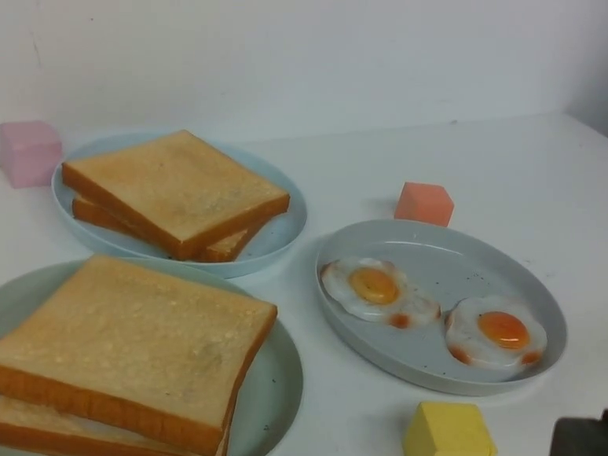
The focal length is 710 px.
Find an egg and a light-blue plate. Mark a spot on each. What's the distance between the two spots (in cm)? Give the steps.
Egg: at (374, 292), depth ≈ 52.0 cm
Light-blue plate: at (273, 240), depth ≈ 56.6 cm
Difference in the image plane ≈ 8.7 cm
Depth difference = 56.6 - 52.0 = 4.6 cm
Straight-line distance = √(difference in the image plane² + depth difference²) = √(8.7² + 4.6²) = 9.8 cm
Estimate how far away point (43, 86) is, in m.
0.542
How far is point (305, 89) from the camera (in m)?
0.683
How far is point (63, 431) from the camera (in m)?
0.335
